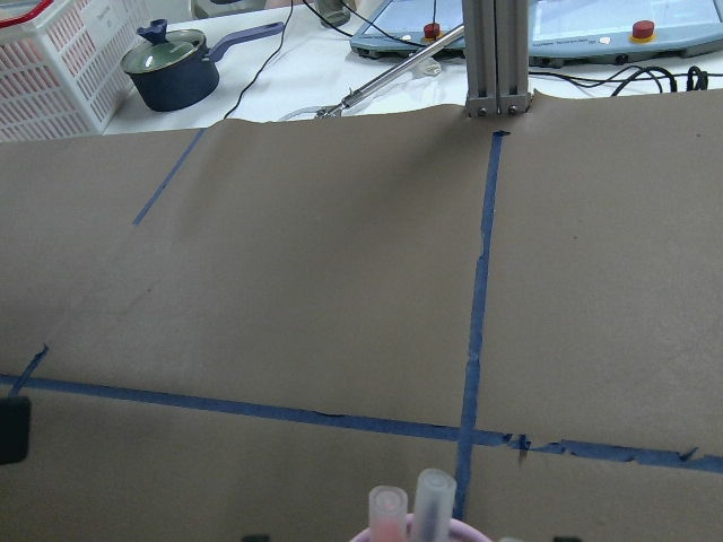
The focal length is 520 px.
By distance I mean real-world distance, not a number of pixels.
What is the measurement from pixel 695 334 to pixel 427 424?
7.60 inches

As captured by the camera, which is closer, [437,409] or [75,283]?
[437,409]

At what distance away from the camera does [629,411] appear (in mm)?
332

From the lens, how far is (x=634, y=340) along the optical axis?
1.194 ft

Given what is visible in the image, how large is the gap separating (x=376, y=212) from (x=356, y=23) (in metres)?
0.733

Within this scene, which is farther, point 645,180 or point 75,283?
point 75,283

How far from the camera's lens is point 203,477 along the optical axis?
36.7 cm

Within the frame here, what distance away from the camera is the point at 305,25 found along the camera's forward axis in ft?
3.797

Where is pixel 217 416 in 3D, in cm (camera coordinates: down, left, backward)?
(11.2, 11.1, -39.8)

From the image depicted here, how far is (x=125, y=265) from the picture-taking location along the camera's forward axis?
549 millimetres

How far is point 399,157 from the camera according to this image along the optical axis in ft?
1.871

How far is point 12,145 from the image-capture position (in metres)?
0.828

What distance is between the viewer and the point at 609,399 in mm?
340

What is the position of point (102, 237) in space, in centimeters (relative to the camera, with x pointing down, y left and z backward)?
(-3.6, 29.7, -59.5)

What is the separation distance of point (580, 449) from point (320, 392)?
0.595 feet

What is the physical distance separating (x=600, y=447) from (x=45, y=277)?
559 millimetres

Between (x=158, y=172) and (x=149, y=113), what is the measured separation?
0.438 metres

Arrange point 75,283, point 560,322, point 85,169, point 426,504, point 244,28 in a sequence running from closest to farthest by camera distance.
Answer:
point 426,504 < point 560,322 < point 75,283 < point 85,169 < point 244,28

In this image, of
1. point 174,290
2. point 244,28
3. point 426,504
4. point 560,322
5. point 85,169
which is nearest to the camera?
point 426,504

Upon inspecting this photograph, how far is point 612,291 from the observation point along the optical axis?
39.4cm

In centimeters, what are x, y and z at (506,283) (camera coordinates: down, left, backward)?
(1.2, -11.6, -42.2)

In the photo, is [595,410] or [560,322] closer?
[595,410]

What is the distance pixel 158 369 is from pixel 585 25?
0.800m
